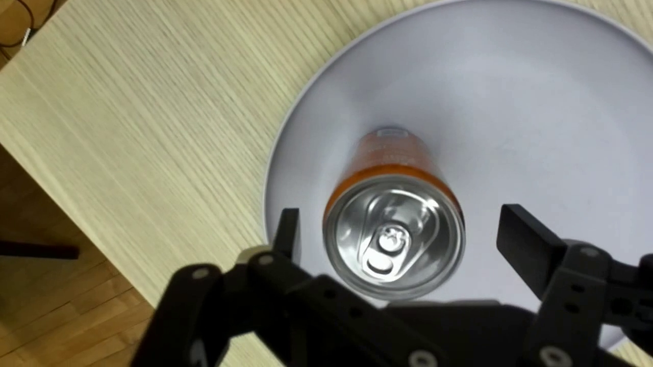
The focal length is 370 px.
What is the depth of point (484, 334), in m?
0.084
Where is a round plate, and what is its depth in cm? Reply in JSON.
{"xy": [513, 78], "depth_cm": 21.6}
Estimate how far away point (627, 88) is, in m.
0.206
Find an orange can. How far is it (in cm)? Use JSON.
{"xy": [393, 227], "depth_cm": 14.2}
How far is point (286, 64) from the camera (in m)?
0.230
